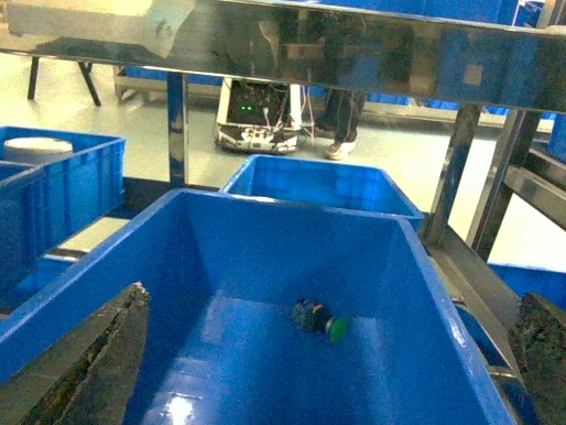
**Looking at this photo, is the green button at (338, 330) or the surface at (69, 401) farther from where the picture was taken? Answer in a sentence.**
Ranking the green button at (338, 330) and the surface at (69, 401) by depth, the farther comes out as the green button at (338, 330).

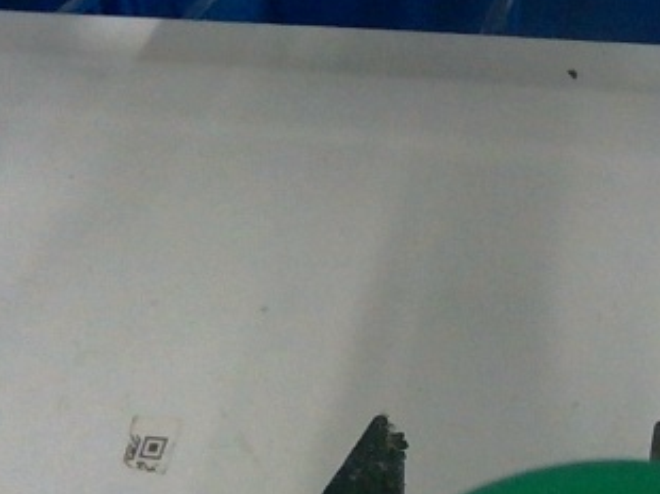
**Looking at this photo, is the surface at (580, 390) or the surface at (512, 133) farther from where the picture was taken? Answer in a sentence.**
Ranking the surface at (580, 390) and the surface at (512, 133) by depth, the farther comes out as the surface at (512, 133).

